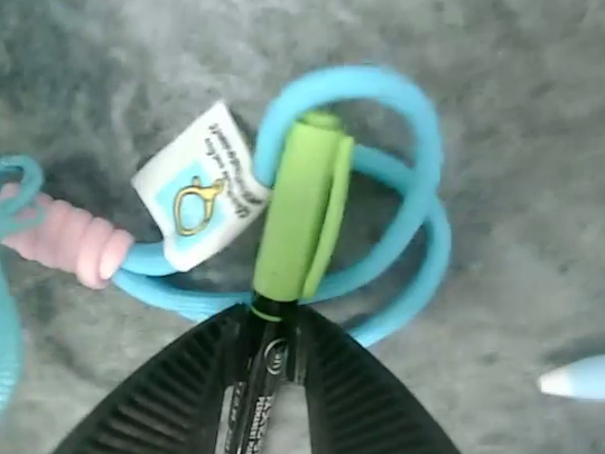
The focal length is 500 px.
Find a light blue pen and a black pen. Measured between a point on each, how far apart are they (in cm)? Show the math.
Light blue pen: pixel (598, 378), depth ≈ 12.5 cm
Black pen: pixel (296, 213), depth ≈ 11.0 cm
Gap in the image plane ≈ 8.4 cm
Depth gap = 12.5 - 11.0 = 1.5 cm
Total distance = √(gap in the image plane² + depth gap²) = √(8.4² + 1.5²) = 8.5 cm
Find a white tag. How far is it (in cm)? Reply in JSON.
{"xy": [202, 187], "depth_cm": 11.8}
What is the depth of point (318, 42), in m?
0.112
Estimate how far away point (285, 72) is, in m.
0.114
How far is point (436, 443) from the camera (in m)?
0.087
